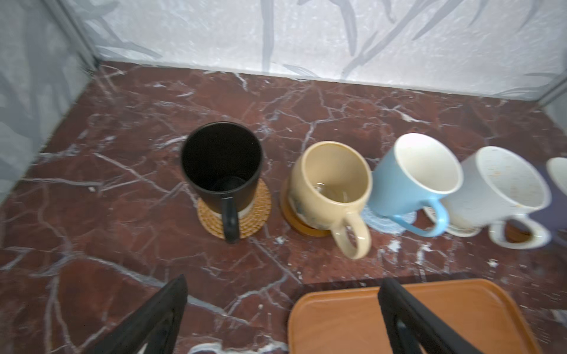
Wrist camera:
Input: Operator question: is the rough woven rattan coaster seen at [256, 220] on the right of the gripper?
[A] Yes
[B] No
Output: B
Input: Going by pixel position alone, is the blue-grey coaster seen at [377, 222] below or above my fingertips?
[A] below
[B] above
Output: B
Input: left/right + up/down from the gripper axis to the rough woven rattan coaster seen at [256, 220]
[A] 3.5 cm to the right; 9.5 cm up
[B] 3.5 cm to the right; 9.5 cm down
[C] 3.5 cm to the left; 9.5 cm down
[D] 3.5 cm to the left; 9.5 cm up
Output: C
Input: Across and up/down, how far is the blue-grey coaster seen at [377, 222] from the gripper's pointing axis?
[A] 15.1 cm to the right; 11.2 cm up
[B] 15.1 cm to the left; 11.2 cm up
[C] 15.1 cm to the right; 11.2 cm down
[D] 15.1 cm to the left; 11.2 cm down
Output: C
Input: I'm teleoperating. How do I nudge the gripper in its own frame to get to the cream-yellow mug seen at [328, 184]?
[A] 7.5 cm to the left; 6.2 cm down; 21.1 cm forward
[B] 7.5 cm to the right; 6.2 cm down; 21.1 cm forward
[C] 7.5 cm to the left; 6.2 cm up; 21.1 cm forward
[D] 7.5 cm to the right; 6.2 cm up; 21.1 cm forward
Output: B
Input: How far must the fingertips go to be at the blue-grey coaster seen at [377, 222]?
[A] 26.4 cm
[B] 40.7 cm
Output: A
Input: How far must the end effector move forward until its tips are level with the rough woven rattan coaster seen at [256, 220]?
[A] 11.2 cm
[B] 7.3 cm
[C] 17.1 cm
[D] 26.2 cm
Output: C
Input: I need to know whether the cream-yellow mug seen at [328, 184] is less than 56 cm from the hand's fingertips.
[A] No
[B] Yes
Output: B
